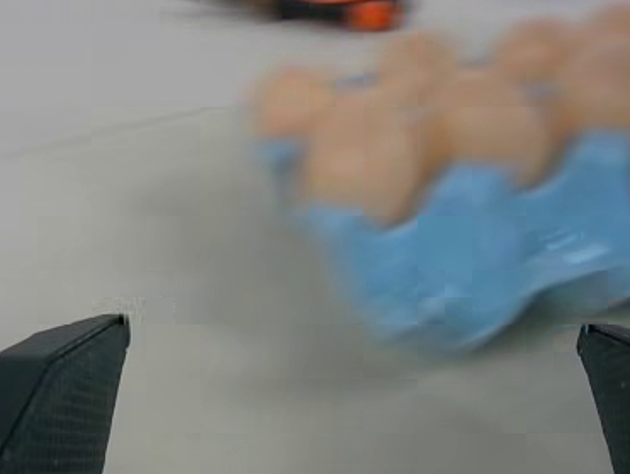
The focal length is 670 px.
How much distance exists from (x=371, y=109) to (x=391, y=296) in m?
0.057

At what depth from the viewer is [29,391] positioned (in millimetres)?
68

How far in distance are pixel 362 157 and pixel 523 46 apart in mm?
99

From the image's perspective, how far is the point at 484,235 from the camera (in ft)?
0.610

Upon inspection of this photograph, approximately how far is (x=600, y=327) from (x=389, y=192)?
98 mm

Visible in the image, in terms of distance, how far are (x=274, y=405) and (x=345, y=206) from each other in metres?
0.062

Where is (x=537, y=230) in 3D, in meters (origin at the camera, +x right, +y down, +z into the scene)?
(0.065, -0.002, 0.197)

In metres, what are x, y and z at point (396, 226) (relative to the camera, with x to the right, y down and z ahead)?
(0.023, -0.003, 0.193)

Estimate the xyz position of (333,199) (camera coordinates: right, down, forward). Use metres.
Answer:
(0.005, -0.010, 0.195)

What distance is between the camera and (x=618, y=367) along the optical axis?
0.091 metres

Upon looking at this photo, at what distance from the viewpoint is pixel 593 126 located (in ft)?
0.707

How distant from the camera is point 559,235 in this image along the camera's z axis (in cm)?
19.5

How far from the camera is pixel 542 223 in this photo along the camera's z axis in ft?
0.650

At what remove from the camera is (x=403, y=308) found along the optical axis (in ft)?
0.613

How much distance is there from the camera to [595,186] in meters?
0.201

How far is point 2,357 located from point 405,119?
0.150 meters

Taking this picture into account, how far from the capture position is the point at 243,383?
0.558ft

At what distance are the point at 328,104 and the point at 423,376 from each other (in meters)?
0.093
